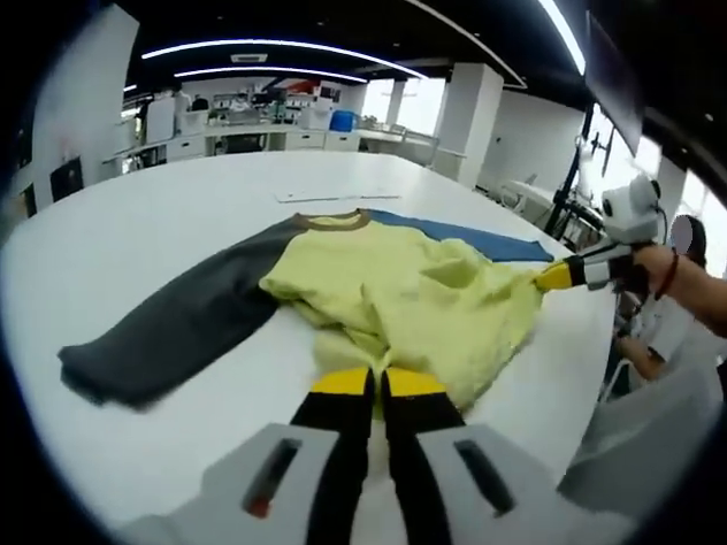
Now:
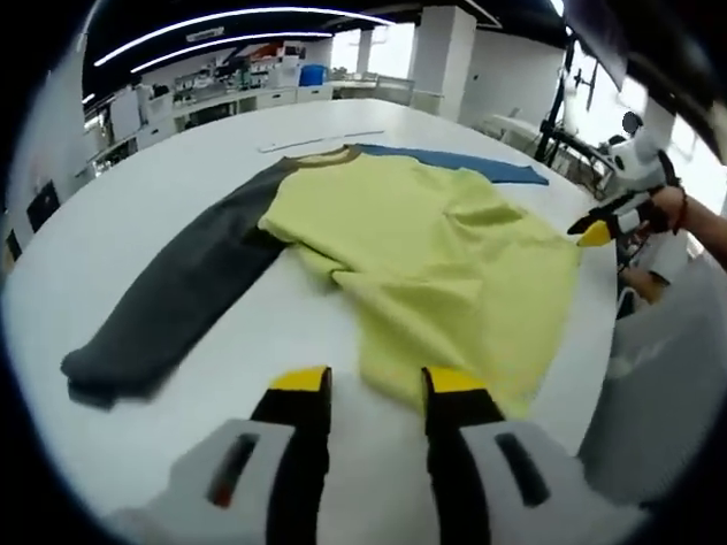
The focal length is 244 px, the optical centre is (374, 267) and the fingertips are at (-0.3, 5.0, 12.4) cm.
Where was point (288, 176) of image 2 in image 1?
[297, 236]
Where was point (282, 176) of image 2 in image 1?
[291, 235]
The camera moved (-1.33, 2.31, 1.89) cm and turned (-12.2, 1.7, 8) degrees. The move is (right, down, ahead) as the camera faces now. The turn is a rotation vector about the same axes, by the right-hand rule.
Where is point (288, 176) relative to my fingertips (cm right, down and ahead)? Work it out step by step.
Match in image 1: (297, 236)
Lens distortion: too large to triangulate
Depth by eye ≈ 29.0 cm
Right of the camera ≈ -11.3 cm
Down from the camera ≈ -12.0 cm
From the fingertips = (right, down, depth) − fingertips = (-11.3, -12.0, 29.0) − (-0.3, 5.0, 12.4) = (-11.0, -17.0, 16.6) cm
If I closed now, would that point be between the fingertips? no
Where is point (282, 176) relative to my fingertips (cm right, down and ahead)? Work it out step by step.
Match in image 1: (291, 235)
Lens distortion: too large to triangulate
Depth by eye ≈ 29.3 cm
Right of the camera ≈ -12.3 cm
Down from the camera ≈ -12.2 cm
From the fingertips = (right, down, depth) − fingertips = (-12.3, -12.2, 29.3) − (-0.3, 5.0, 12.4) = (-12.0, -17.2, 16.9) cm
If I closed now, would that point be between the fingertips? no
